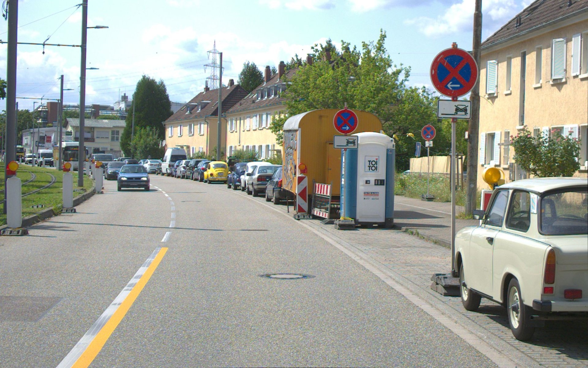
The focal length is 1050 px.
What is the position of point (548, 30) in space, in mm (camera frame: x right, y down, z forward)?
(9026, -5229, 36994)

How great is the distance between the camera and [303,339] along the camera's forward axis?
9318 mm

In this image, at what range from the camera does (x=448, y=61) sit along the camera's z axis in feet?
41.2

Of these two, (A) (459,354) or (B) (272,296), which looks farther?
(B) (272,296)

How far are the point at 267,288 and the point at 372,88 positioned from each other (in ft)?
192

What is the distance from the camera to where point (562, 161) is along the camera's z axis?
31936 millimetres

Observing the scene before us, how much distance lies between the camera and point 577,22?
34.2 meters

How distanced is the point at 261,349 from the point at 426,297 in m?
4.10

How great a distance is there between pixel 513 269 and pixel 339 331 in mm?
1714

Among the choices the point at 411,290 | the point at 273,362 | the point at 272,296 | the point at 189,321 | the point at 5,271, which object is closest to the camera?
the point at 273,362

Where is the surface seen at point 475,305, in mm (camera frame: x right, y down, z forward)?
(1953, 1325, 11165)

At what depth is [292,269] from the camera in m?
15.6

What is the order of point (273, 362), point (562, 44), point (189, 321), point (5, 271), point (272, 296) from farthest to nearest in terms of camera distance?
point (562, 44) → point (5, 271) → point (272, 296) → point (189, 321) → point (273, 362)

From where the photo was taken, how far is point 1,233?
21.1m

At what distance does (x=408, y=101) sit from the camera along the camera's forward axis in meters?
73.4

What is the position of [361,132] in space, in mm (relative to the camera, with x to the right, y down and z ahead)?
(1654, -1134, 24992)

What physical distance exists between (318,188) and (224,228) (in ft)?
18.2

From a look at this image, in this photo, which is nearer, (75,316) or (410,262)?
(75,316)

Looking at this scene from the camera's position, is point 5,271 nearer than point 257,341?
No

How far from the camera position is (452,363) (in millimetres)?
8214

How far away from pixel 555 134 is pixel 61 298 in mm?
27269

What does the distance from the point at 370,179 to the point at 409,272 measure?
10309 mm

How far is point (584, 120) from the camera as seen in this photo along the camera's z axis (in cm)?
3389
